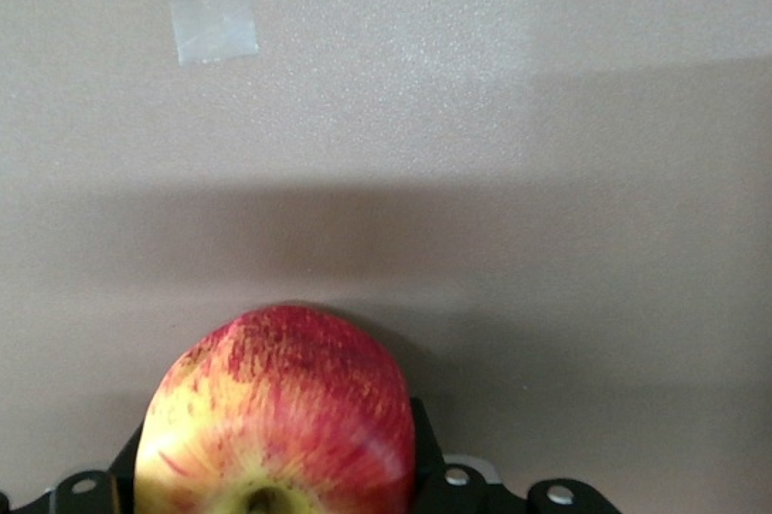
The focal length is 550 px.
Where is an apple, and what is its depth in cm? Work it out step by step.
Location: (276, 442)
Endpoints: (143, 429), (412, 429)
Span in the image = 412 - 143 = 269 px
True span ≈ 5.9 cm
Distance from the camera = focal length · true span / span in the image = 550 · 5.9 / 269 = 12.1 cm
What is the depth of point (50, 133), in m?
0.162
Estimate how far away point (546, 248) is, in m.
0.162
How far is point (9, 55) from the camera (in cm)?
16.0
